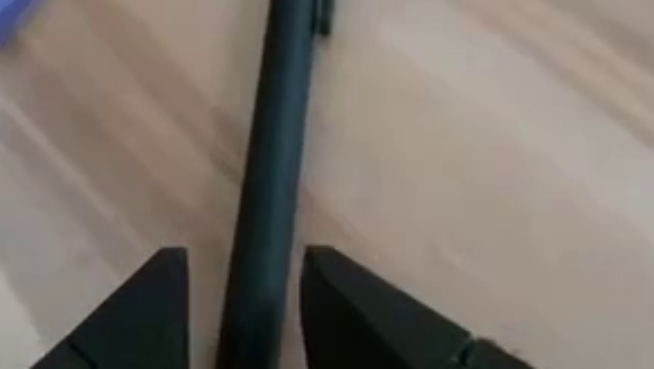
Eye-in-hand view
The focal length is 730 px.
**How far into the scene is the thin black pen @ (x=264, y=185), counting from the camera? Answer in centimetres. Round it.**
13 centimeters.

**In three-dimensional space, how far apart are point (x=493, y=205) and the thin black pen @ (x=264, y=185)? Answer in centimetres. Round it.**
4 centimeters.

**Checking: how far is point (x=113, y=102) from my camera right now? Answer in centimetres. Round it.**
15 centimeters.

